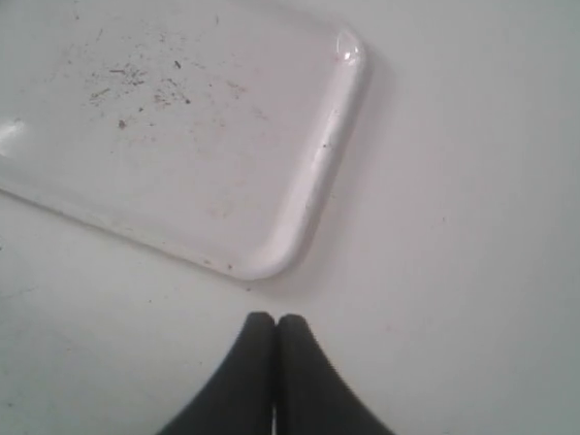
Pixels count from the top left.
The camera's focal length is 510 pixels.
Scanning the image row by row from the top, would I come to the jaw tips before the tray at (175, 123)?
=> no
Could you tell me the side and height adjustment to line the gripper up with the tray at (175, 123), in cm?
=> 6.1 cm left, 1.7 cm up
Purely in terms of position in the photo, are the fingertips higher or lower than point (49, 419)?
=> higher
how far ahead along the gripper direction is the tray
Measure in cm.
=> 22.4 cm
